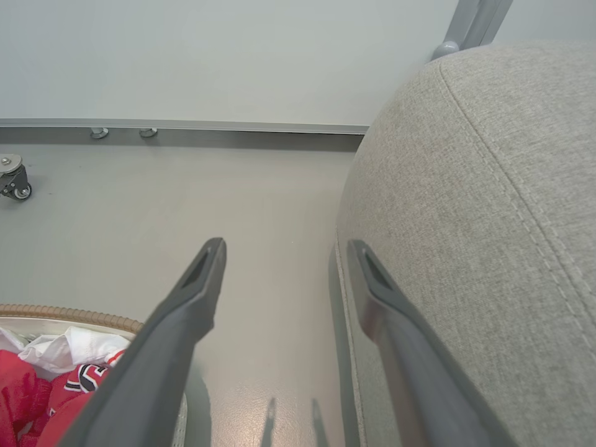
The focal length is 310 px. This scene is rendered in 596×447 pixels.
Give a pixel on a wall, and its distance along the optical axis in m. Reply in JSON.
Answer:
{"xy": [188, 56], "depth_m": 0.474}

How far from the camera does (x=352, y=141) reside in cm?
68.5

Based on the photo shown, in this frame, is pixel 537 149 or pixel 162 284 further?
pixel 162 284

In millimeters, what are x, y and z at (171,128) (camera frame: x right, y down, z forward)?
(-249, -187, 578)

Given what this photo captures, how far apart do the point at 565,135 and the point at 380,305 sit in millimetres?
154

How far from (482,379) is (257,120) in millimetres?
534

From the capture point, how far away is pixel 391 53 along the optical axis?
1.594 ft

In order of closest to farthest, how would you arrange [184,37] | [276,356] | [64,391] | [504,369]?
[504,369] < [64,391] < [276,356] < [184,37]

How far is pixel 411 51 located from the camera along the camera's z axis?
19.07 inches

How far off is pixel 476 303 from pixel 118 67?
590mm

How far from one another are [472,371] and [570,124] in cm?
13.6

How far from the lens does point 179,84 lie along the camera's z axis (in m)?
0.510

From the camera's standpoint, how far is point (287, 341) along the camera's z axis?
41.4 cm

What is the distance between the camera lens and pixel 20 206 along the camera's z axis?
516 millimetres

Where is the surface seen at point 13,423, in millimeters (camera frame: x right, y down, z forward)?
(-253, 179, 241)

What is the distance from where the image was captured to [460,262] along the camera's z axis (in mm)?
161

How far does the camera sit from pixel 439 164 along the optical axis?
7.58 inches

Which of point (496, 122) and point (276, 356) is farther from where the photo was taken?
point (276, 356)

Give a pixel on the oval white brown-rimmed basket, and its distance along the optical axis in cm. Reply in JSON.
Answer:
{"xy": [15, 308], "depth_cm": 26.6}
